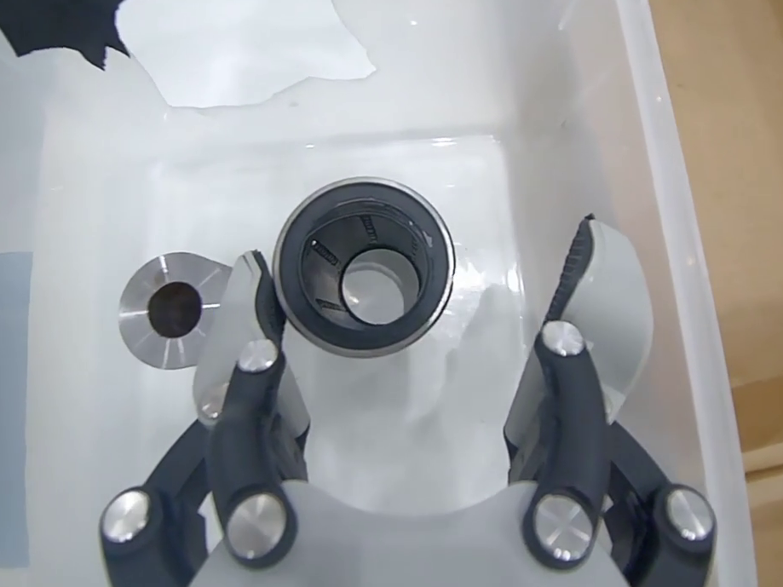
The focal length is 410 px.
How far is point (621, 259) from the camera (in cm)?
9.4
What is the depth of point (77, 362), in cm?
17.3
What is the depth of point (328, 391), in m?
0.175
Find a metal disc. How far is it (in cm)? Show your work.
Pixel: (167, 313)
Endpoints: (147, 363), (187, 253)
Apparent size = √((187 - 147)² + (363 - 253)²) = 117 px
Physical size ≈ 3.7 cm
Distance from the camera = focal length × physical size / apparent size = 410 × 3.7 / 117 = 13.0 cm
